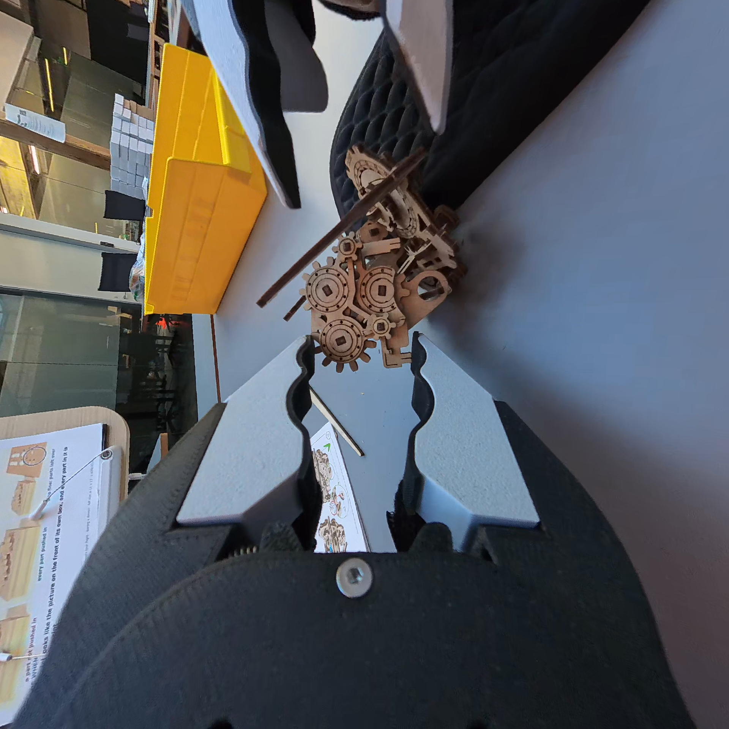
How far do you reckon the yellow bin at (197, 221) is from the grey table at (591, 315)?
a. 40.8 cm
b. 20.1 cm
a
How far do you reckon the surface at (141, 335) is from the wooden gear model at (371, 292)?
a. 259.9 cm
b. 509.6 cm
b
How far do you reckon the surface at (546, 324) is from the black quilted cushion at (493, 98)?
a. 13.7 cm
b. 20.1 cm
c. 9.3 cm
c
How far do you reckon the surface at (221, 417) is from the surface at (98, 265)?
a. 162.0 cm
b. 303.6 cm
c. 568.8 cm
c
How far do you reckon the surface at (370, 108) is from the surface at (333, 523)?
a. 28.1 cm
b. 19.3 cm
a
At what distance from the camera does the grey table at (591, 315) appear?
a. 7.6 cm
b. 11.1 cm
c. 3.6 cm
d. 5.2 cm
b
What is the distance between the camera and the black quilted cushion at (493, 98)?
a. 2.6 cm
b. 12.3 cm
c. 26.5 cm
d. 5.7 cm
b
